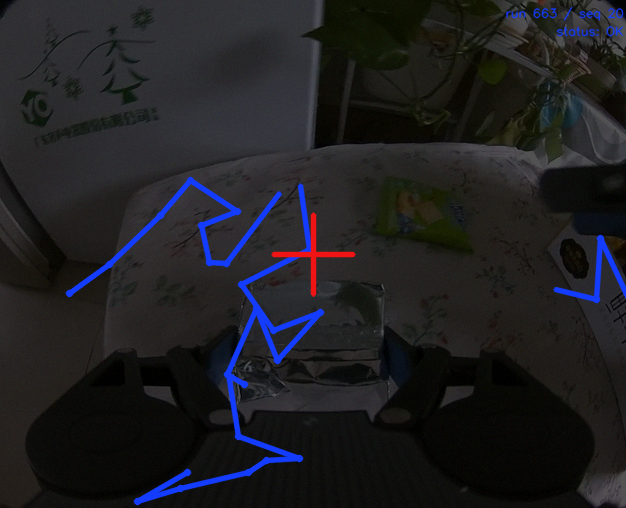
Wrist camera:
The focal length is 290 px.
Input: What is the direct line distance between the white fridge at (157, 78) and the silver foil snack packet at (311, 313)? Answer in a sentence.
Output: In the real scene, the white fridge at (157, 78) and the silver foil snack packet at (311, 313) are separated by 9.8 inches, point to point.
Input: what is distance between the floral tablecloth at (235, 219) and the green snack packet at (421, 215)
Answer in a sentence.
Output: The direct distance between the floral tablecloth at (235, 219) and the green snack packet at (421, 215) works out to 5.9 inches.
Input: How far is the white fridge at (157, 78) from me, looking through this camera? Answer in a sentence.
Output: The depth at the white fridge at (157, 78) is 8.0 inches.
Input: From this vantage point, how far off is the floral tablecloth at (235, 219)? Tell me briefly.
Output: The depth of the floral tablecloth at (235, 219) is 8.9 inches.
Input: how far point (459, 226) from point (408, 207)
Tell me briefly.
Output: The straight-line distance between point (459, 226) and point (408, 207) is 1.8 inches.
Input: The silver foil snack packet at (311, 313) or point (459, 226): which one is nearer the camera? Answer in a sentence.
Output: Looking at the silver foil snack packet at (311, 313) and point (459, 226), what sits nearer the lens is the silver foil snack packet at (311, 313).
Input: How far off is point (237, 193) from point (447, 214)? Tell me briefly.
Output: Straight-line distance, point (447, 214) to point (237, 193): 7.2 inches.
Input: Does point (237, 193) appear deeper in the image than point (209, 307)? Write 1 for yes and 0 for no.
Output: 1
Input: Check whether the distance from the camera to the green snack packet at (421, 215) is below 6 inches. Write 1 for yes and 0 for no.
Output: 0
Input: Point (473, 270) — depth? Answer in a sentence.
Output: Judging by eye, point (473, 270) is 8.1 inches from the camera.
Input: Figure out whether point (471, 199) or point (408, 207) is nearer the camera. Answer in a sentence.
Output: Weighing point (408, 207) against point (471, 199) for camera distance, the nearer is point (408, 207).
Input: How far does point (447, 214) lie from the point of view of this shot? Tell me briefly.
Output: Point (447, 214) lies at roughly 8.8 inches from the camera.
